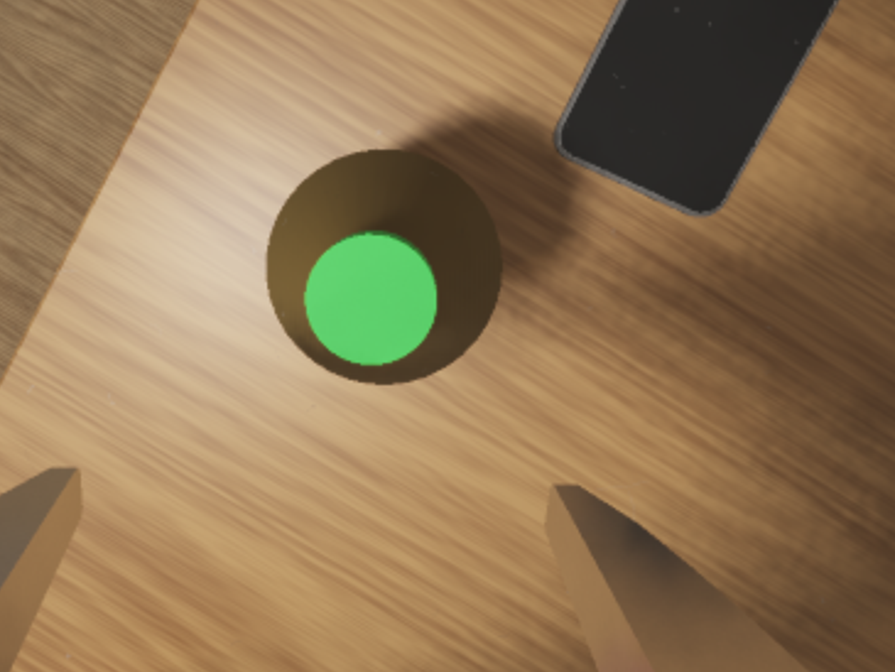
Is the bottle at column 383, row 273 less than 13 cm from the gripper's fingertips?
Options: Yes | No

Yes

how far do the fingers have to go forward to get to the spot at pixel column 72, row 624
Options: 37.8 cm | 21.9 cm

21.9 cm

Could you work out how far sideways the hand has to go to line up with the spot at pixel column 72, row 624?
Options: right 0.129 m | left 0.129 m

left 0.129 m

